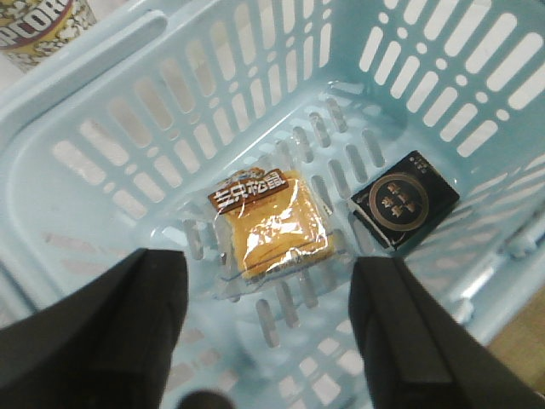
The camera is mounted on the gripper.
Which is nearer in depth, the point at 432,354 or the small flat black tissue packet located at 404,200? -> the point at 432,354
